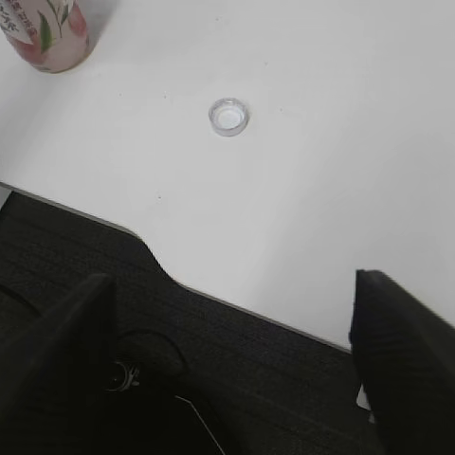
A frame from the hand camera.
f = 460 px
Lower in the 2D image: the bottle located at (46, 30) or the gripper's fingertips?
the gripper's fingertips
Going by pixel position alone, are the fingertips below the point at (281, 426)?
no
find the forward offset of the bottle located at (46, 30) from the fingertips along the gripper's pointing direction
11.6in
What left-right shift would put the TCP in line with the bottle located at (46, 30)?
left 5.6in
